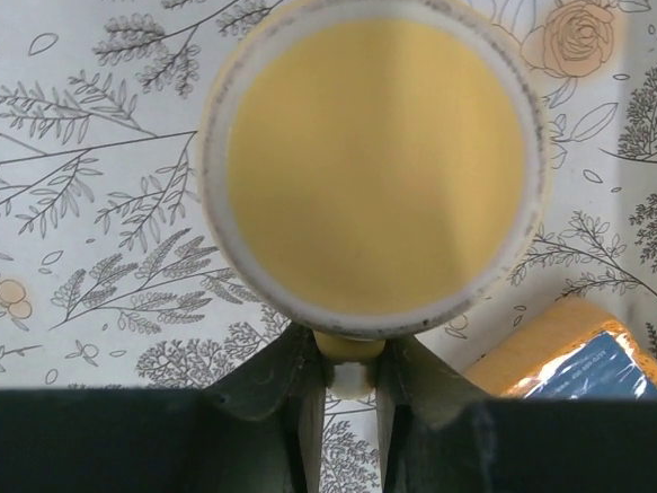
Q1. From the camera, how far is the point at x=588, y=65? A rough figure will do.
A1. I'd estimate 17 cm.

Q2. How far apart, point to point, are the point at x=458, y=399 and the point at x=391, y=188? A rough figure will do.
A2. They're about 4 cm apart.

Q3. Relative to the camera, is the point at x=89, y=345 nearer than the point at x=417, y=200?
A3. no

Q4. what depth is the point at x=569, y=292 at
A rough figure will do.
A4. Maybe 19 cm.

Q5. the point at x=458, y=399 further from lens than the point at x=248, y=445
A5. yes

